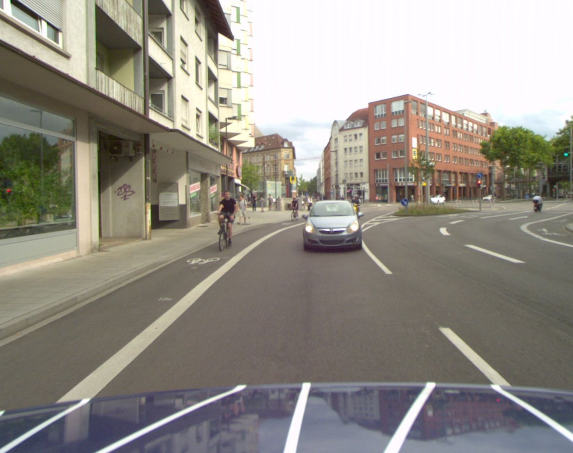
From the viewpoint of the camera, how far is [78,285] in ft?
23.7

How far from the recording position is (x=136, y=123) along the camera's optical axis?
10.9 m

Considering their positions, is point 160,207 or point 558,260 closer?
point 558,260

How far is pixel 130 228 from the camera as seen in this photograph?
13197mm

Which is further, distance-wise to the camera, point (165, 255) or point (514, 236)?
point (514, 236)

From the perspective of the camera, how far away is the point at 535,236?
13.9 m

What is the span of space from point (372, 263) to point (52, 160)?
852 centimetres

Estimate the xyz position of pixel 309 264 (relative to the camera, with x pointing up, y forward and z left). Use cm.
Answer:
(-84, 850, -56)

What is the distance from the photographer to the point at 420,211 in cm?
2738

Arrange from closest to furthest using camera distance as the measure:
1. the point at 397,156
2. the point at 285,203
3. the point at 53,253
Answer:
the point at 53,253, the point at 285,203, the point at 397,156

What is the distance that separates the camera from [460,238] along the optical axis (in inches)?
508

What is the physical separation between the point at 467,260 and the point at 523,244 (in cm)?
427

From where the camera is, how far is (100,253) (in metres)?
10.7

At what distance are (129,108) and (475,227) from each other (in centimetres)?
1526

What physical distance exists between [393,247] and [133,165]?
9.19 metres

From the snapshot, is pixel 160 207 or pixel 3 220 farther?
pixel 160 207

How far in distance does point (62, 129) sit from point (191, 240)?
6.68 meters

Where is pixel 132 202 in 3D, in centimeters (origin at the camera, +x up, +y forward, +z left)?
(89, 1312, 533)

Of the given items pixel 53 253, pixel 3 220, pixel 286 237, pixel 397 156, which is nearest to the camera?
pixel 3 220

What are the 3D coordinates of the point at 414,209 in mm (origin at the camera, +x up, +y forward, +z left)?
(1320, 27368, -9839)

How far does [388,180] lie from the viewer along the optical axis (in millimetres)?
77473

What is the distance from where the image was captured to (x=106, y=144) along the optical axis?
41.7ft

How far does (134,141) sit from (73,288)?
6.99 metres
